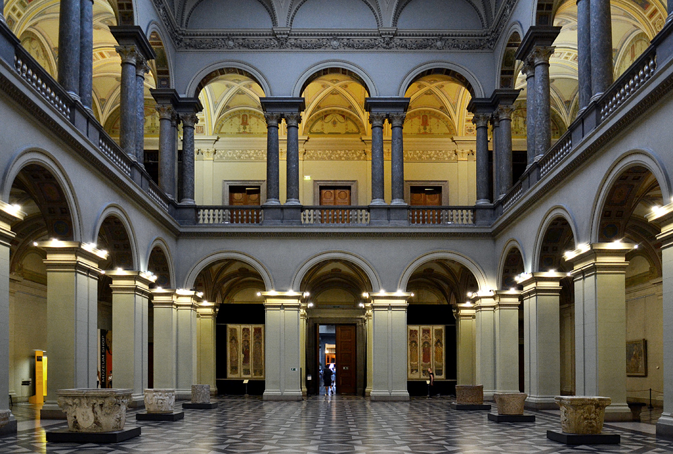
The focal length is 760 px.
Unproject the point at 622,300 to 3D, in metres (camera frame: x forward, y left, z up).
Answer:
(15.32, -5.74, -1.47)

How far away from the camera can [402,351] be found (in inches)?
942

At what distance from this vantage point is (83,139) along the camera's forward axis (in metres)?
14.9

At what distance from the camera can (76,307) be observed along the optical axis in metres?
15.4

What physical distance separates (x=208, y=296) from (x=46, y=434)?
1631 centimetres

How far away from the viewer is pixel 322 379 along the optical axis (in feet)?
114

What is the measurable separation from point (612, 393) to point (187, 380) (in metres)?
14.0

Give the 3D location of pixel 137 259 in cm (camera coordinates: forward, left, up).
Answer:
(1962, 511, -84)

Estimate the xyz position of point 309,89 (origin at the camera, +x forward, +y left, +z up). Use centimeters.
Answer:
(2941, 102, 528)

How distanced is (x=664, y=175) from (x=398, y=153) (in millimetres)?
13568

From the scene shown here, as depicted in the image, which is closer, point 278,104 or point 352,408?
point 352,408

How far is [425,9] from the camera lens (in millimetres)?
25750

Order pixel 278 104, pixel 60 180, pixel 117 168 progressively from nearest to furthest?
pixel 60 180
pixel 117 168
pixel 278 104

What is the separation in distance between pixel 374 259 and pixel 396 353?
305cm

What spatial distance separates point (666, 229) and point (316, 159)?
63.2ft

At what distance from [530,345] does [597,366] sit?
15.4 ft

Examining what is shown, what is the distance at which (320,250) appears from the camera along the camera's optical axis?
80.3ft

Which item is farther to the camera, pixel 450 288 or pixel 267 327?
pixel 450 288

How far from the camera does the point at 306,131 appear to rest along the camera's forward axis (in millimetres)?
30297

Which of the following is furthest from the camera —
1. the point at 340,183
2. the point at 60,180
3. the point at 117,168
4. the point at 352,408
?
the point at 340,183

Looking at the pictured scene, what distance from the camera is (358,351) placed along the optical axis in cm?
3222

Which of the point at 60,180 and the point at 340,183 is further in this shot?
the point at 340,183

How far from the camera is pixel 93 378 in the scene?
16094mm
